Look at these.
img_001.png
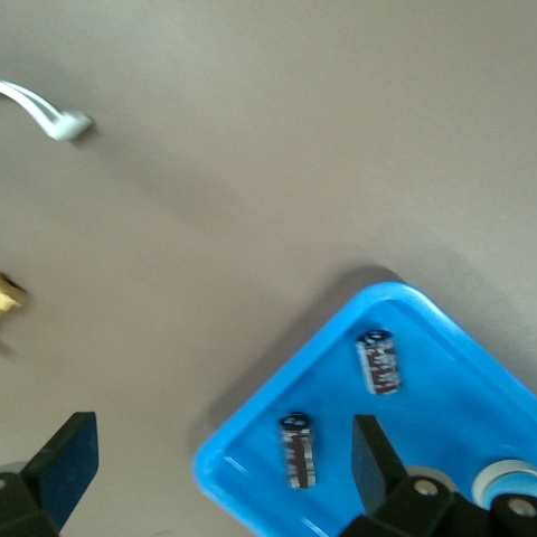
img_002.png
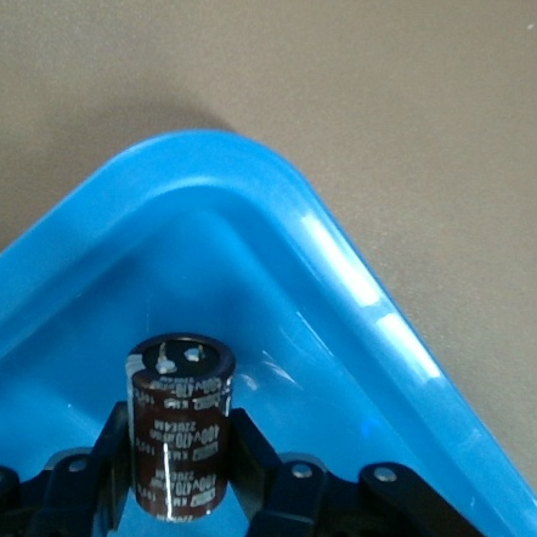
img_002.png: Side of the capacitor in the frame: left.
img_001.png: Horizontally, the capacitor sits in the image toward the right.
